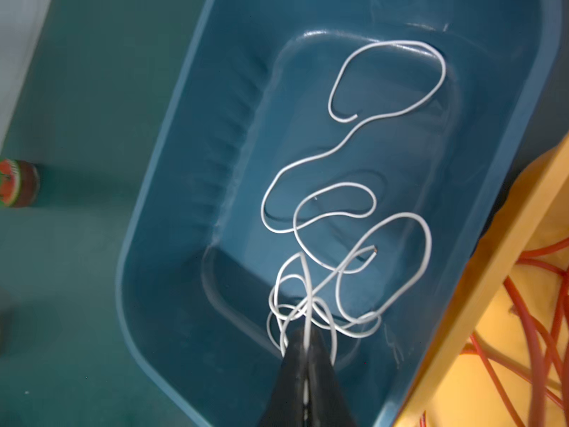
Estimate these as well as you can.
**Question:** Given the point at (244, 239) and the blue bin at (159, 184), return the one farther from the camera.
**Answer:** The point at (244, 239)

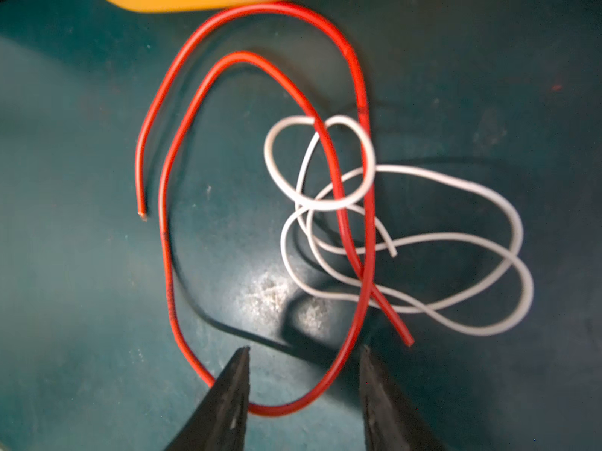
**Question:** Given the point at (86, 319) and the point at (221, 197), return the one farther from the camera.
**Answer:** The point at (86, 319)

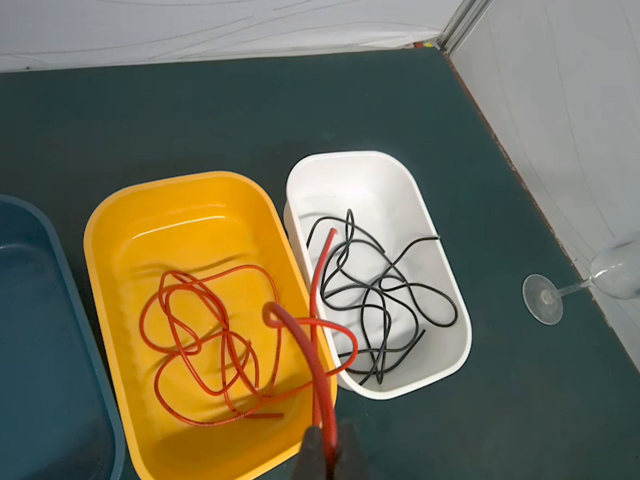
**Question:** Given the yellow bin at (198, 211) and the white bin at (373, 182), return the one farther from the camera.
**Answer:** The white bin

